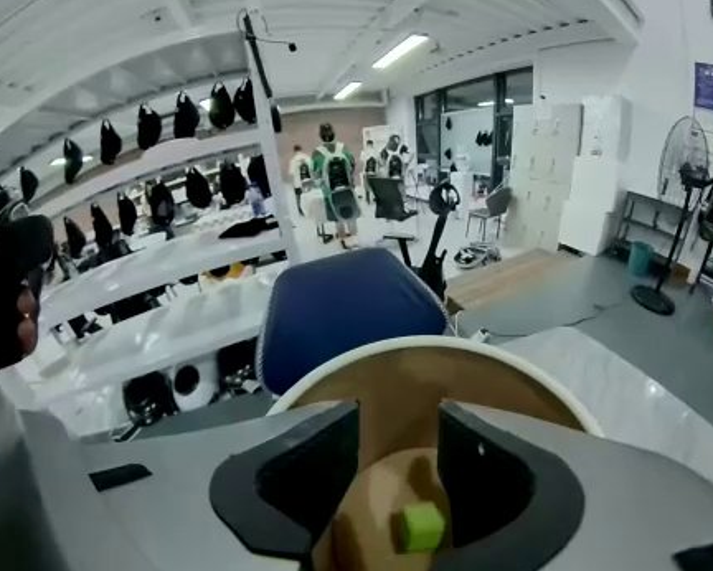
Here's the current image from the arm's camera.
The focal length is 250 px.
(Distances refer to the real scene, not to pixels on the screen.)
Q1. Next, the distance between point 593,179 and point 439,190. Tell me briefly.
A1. Going straight from point 593,179 to point 439,190 covers 6.7 feet.

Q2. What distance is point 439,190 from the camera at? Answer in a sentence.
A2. From where the picture was taken, point 439,190 is about 4.1 feet away.

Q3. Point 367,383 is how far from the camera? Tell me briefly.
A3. The distance from the camera to point 367,383 is 0.6 feet.

